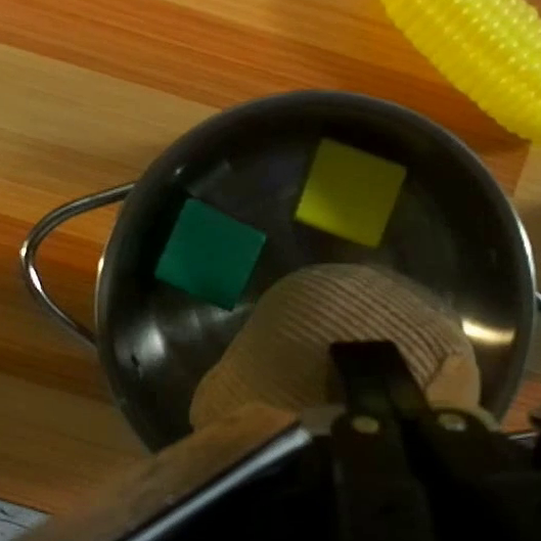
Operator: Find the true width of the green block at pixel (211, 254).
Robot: 1.1 in
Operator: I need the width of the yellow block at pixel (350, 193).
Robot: 1.1 in
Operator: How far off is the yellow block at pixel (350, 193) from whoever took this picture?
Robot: 9.2 in
